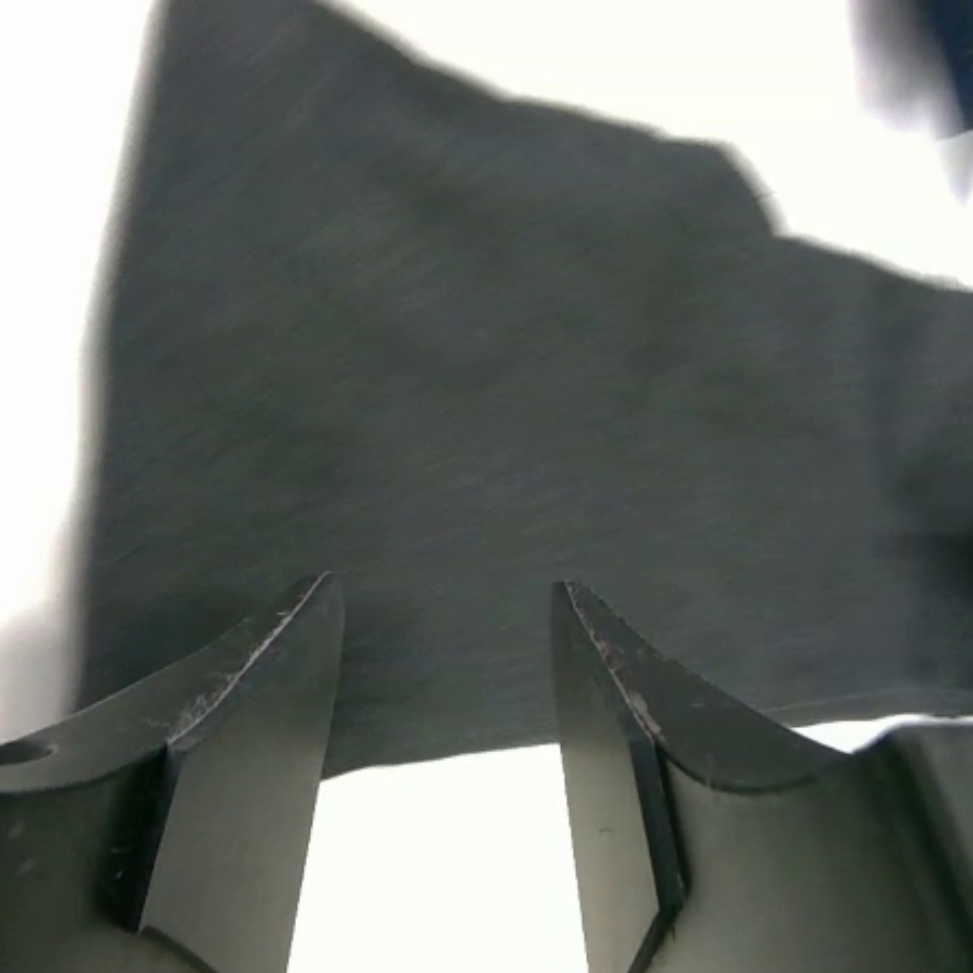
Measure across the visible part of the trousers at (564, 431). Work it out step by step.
Physical size: about 19.8 cm
Endpoints: (498, 748), (628, 129)
Size in pixels = sqrt((628 - 498)^2 + (748 - 129)^2) = 633 px
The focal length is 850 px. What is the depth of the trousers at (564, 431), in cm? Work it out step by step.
Distance from the camera = focal length * physical size / size in pixels = 850 * 19.8 / 633 = 26.6 cm
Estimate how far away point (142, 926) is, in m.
0.064
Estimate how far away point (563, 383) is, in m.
0.253
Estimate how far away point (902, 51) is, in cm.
46.1
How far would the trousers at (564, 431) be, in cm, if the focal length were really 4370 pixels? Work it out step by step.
Distance from the camera = focal length * physical size / size in pixels = 4370 * 19.8 / 633 = 136.7 cm
